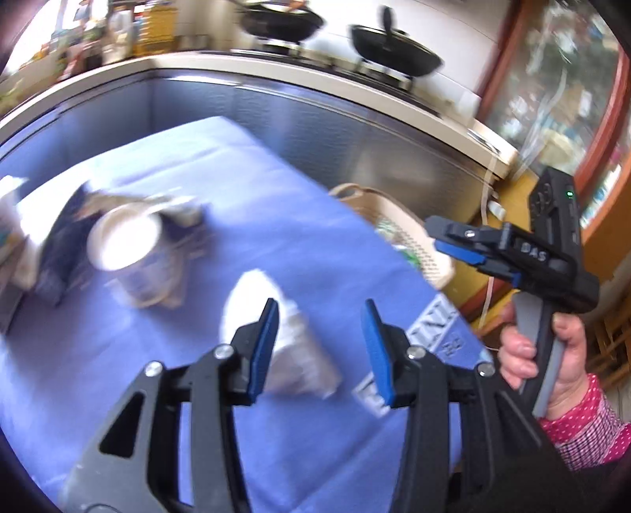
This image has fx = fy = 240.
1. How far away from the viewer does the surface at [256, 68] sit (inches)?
~18.6 in.
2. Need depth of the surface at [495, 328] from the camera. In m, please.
~0.390 m.
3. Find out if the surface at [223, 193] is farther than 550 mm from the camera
No.
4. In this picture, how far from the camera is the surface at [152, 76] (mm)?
~517 mm.
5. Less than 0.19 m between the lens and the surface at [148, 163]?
No.
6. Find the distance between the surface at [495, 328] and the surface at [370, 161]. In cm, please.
~49.7 cm.
